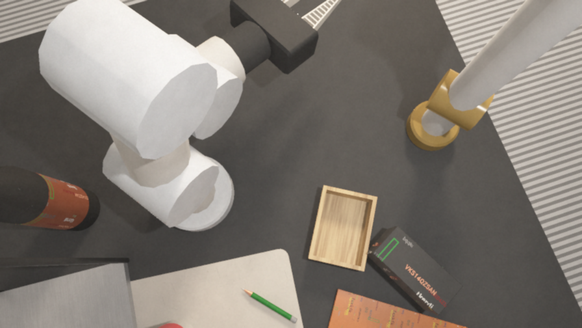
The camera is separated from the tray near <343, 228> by 68.9 centimeters.
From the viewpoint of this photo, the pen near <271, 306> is 65.5 centimeters away.
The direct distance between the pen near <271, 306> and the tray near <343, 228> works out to 17.8 centimeters.
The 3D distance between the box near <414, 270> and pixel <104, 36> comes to 51.8 centimeters.
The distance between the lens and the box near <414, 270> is 60.4 centimeters.
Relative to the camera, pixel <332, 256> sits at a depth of 67.8 centimeters.
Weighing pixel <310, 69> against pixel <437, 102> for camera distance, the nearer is pixel <437, 102>.
